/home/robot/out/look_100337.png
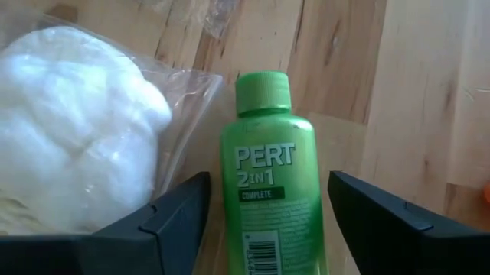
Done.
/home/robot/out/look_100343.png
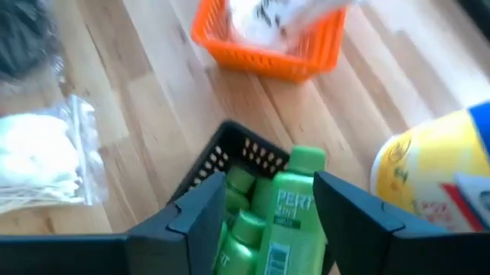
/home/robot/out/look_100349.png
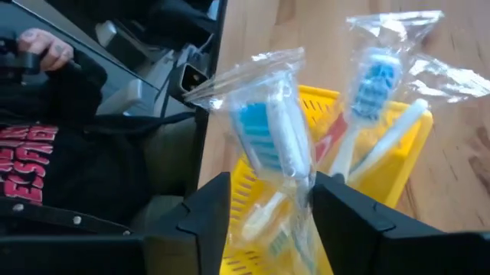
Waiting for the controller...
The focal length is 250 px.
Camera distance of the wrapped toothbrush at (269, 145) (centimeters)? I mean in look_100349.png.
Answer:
10.2 cm
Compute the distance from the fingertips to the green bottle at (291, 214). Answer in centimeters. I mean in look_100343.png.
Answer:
4.3 cm
